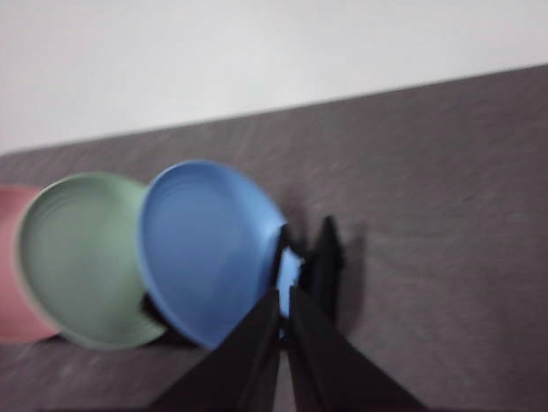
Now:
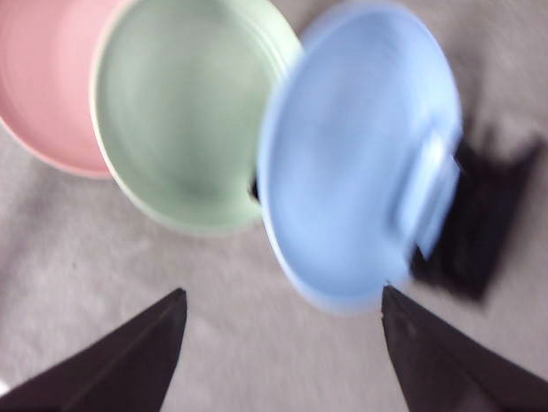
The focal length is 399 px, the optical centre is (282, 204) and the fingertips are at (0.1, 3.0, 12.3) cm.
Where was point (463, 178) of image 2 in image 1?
[303, 264]
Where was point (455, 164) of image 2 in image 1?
[293, 254]
